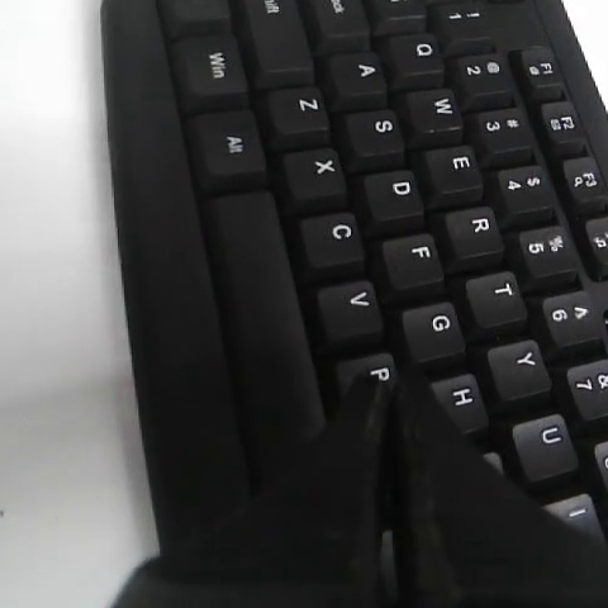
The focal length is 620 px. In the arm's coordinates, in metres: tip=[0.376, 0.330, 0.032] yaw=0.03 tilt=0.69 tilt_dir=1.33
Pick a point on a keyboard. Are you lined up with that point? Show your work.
Keyboard: at (378, 189)
Going straight down, the gripper lands at: (363, 456)
Gap right in the picture ≈ 0.003 m
Gap up in the picture ≈ 0.069 m
Picture right, in the arm's axes = (cos(yaw), sin(yaw)) = (cos(0.03), sin(0.03)) = (1.000, 0.030)
Picture up, in the arm's axes = (-sin(yaw), cos(yaw)) = (-0.030, 1.000)
Move = gap right * picture right + gap up * picture up = 0.003 * (1.000, 0.030) + 0.069 * (-0.030, 1.000) = (0.001, 0.069) m
New position = tip + move = (0.376, 0.330) + (0.001, 0.069) = (0.377, 0.399) m
Distance to move = sqrt(0.001^2 + 0.069^2) = 0.069 m
Lined up (within 0.02 m)? 0.069 >= 0.02, so no
